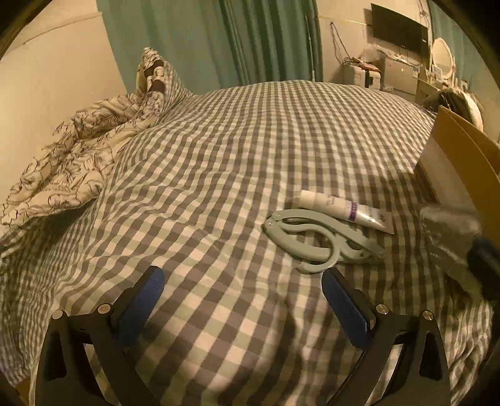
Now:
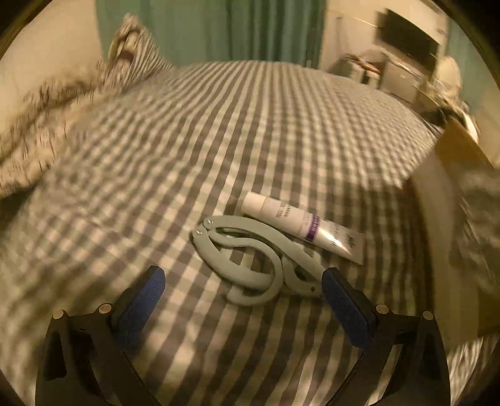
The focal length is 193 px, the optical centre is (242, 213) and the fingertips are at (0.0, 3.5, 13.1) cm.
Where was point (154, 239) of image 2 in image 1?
[234, 232]
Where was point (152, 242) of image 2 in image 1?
[233, 235]
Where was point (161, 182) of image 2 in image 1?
[228, 190]
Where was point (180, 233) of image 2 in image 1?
[255, 226]
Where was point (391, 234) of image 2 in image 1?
[412, 210]
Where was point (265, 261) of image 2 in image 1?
[322, 239]
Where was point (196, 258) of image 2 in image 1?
[270, 243]
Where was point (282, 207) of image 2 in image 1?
[329, 198]
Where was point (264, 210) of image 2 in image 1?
[317, 201]
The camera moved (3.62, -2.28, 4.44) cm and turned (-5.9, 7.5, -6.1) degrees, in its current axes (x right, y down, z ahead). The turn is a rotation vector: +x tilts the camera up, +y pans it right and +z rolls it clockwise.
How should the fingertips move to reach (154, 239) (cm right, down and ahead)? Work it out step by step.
In image 1: (234, 232)
Lens distortion: too large to triangulate
Depth by eye ≈ 13.8 cm
Right of the camera ≈ -6.8 cm
Down from the camera ≈ 2.0 cm
Offset = (right, down, depth) - fingertips = (-6.8, 2.0, 13.8) - (0.0, 3.5, 13.1) = (-6.8, -1.5, 0.7) cm
Between the fingers? no
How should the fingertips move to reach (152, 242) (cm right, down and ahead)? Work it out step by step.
In image 1: (233, 235)
Lens distortion: too large to triangulate
Depth by eye ≈ 13.6 cm
Right of the camera ≈ -6.9 cm
Down from the camera ≈ 2.2 cm
Offset = (right, down, depth) - fingertips = (-6.9, 2.2, 13.6) - (0.0, 3.5, 13.1) = (-6.9, -1.3, 0.5) cm
Between the fingers? no
